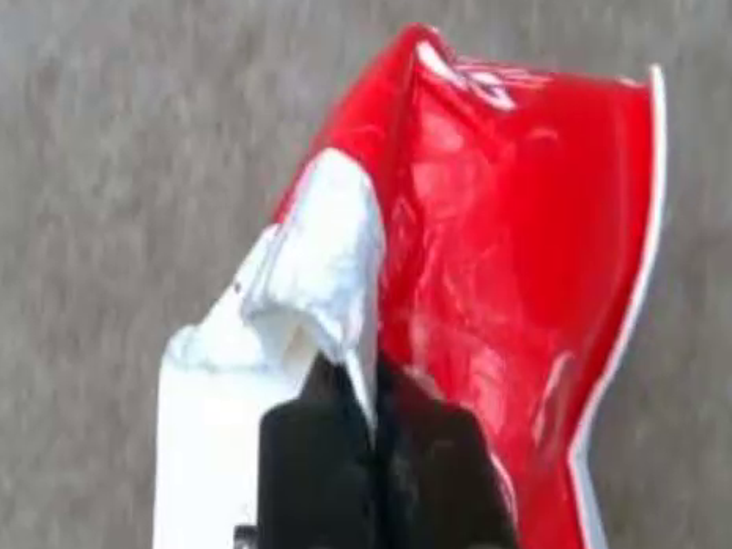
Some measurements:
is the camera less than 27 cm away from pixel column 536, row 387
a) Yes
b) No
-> a
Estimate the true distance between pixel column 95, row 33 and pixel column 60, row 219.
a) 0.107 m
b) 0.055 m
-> b
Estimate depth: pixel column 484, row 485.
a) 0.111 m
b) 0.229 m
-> a
